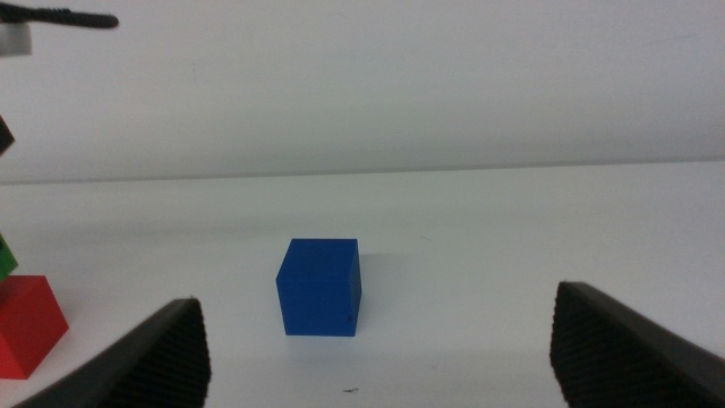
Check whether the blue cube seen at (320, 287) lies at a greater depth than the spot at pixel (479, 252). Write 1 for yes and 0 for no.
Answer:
0
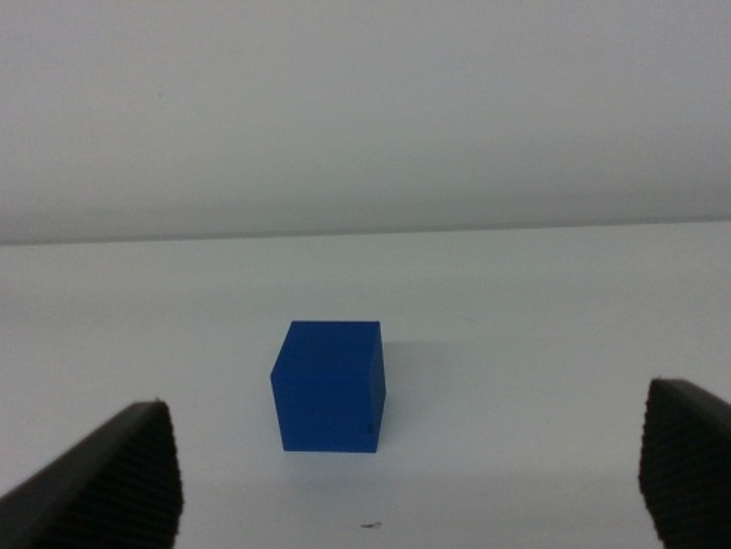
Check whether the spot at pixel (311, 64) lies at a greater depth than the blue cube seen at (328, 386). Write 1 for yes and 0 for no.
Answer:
1
